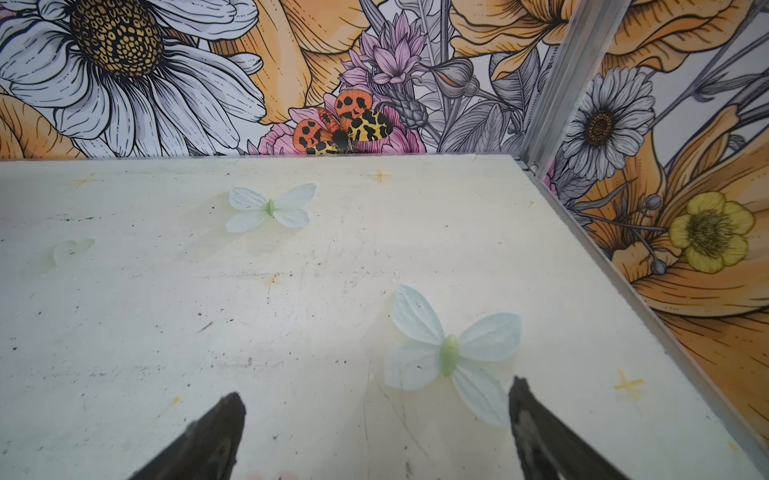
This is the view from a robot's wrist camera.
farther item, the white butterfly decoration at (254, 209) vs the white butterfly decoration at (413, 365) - The white butterfly decoration at (254, 209)
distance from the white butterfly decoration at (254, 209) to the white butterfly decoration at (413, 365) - 24 centimetres
